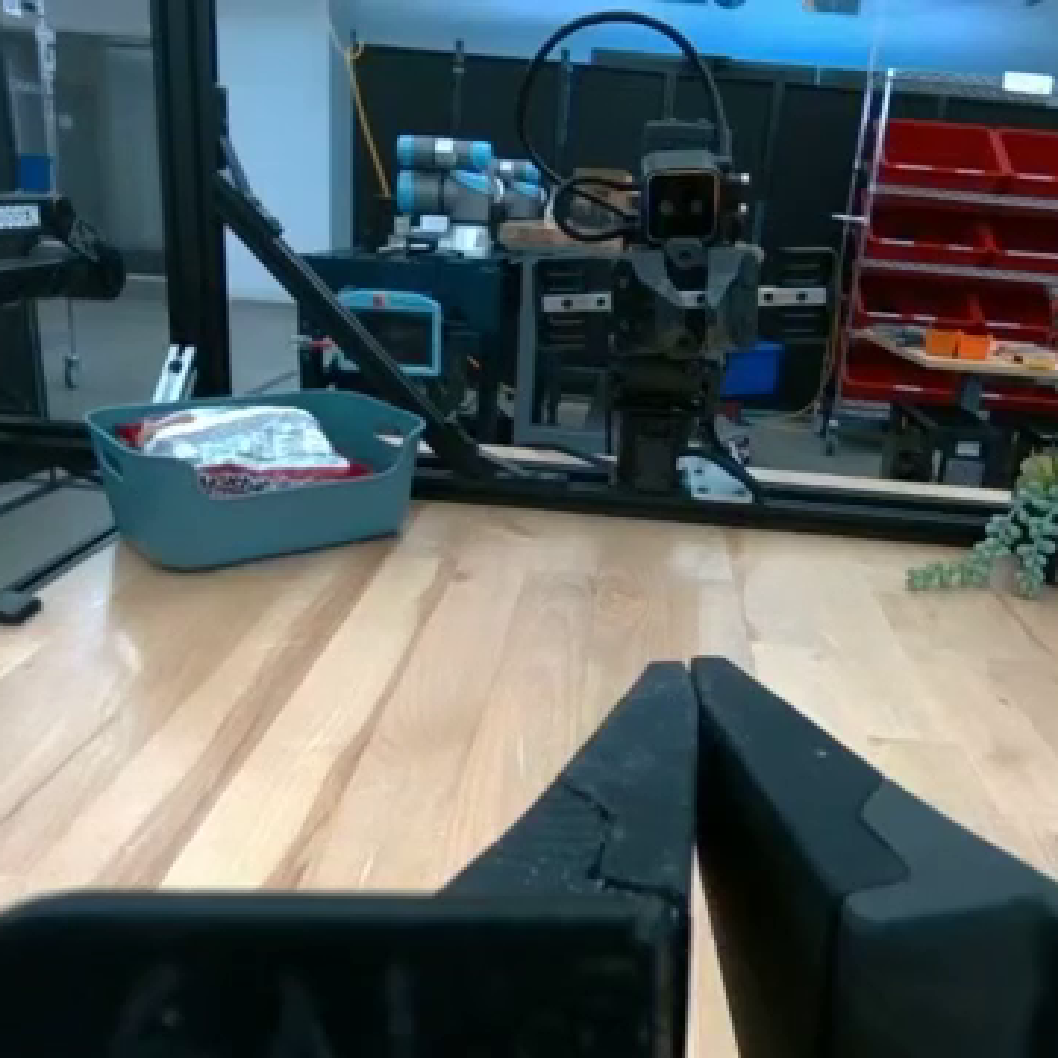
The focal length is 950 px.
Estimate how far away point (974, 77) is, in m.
3.73
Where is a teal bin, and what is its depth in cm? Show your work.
Pixel: (257, 506)
Endpoints: (105, 490), (413, 470)
Span in the image = √((413 - 105)² + (490 - 470)²) = 309 px
True span ≈ 19.2 cm
Depth = focal length × true span / span in the image = 950 × 19.2 / 309 = 59.0 cm
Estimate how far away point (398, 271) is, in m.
2.64
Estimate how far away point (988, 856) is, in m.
0.06
